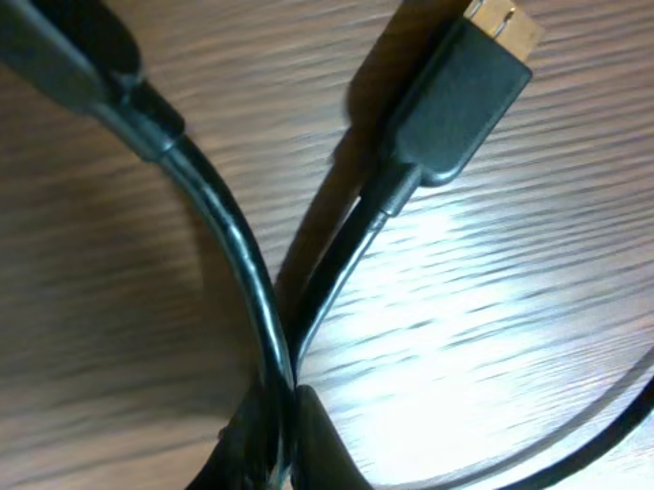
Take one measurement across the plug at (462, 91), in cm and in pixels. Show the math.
Real size ≈ 1.5 cm
Endpoints: (423, 62), (498, 119)
Apparent size = √((498 - 423)² + (119 - 62)²) = 94 px
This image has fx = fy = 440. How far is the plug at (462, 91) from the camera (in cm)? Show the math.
Distance from the camera = focal length × real size / apparent size = 440 × 1.5 / 94 = 7.0 cm
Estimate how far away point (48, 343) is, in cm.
7.8
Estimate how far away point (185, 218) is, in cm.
7.3
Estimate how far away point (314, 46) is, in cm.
6.5
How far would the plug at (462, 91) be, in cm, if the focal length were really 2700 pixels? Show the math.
Distance from the camera = focal length × real size / apparent size = 2700 × 1.5 / 94 = 43.1 cm
